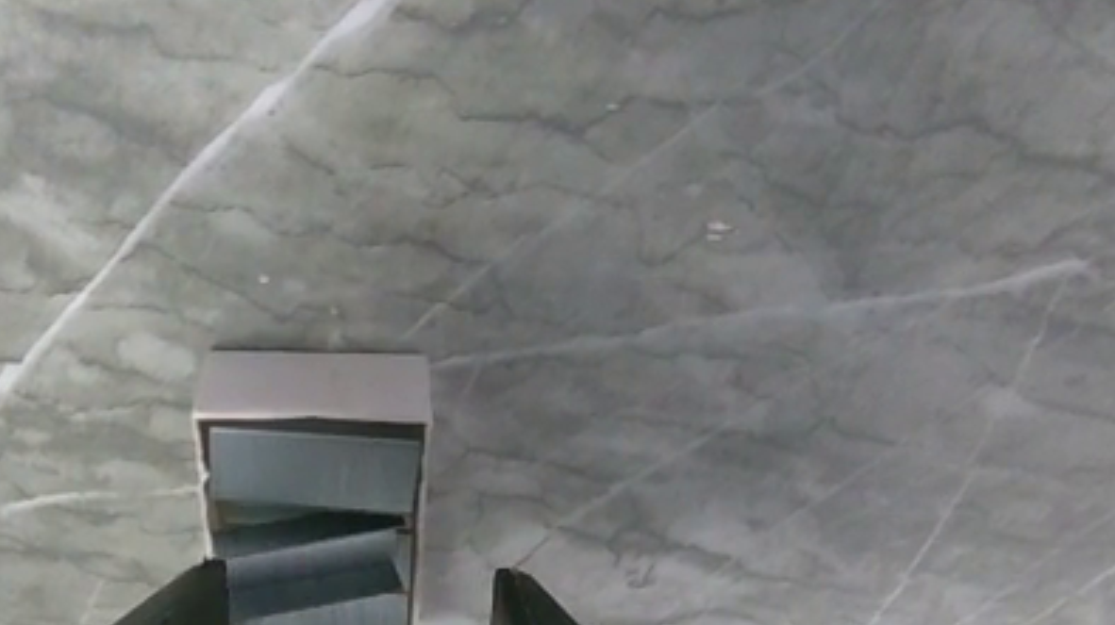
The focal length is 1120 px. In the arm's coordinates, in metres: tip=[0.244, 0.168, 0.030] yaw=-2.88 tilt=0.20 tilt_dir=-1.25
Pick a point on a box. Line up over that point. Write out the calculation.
Box: at (312, 439)
Where the gripper would land: (355, 573)
Offset right in the image ≈ -0.005 m
Offset up in the image ≈ 0.021 m
Image right, in the arm's axes = (cos(yaw), sin(yaw)) = (cos(-2.88), sin(-2.88)) = (-0.966, -0.259)
Image up, in the arm's axes = (-sin(yaw), cos(yaw)) = (0.259, -0.966)
Move = offset right × image right + offset up × image up = -0.005 × (-0.966, -0.259) + 0.021 × (0.259, -0.966) = (0.010, -0.019) m
Goal = tip + move = (0.244, 0.168) + (0.010, -0.019) = (0.254, 0.149) m
Length of the move = √(0.010² + (-0.019)²) = 0.021 m
Lined up before moving (within 0.02 m)? 0.021 ≥ 0.02, so no
